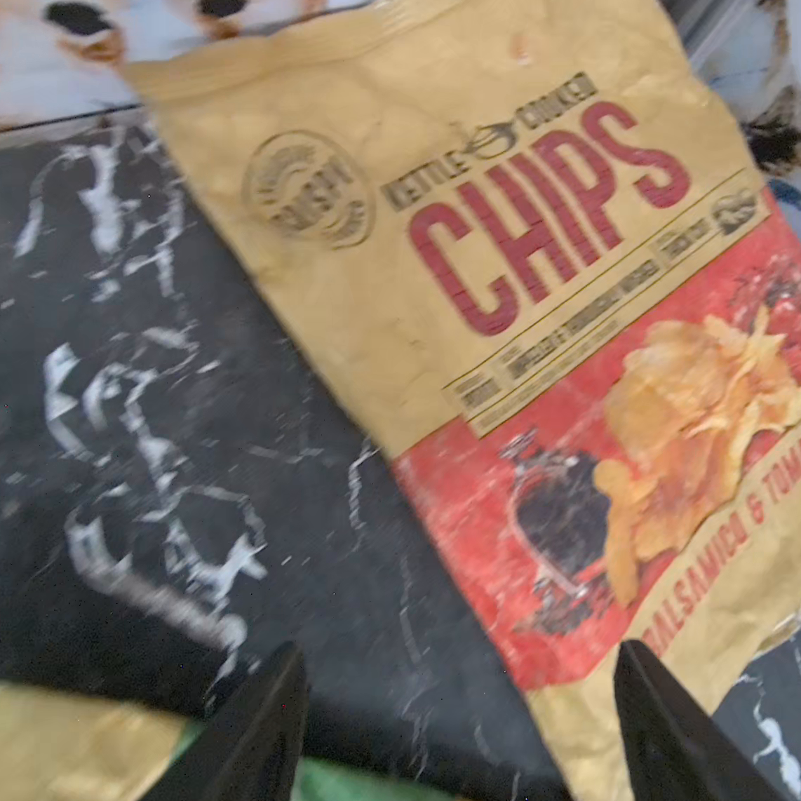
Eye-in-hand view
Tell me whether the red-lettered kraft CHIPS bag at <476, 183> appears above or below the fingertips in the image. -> above
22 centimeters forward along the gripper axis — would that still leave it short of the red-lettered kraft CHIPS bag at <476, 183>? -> no
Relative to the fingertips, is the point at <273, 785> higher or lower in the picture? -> lower
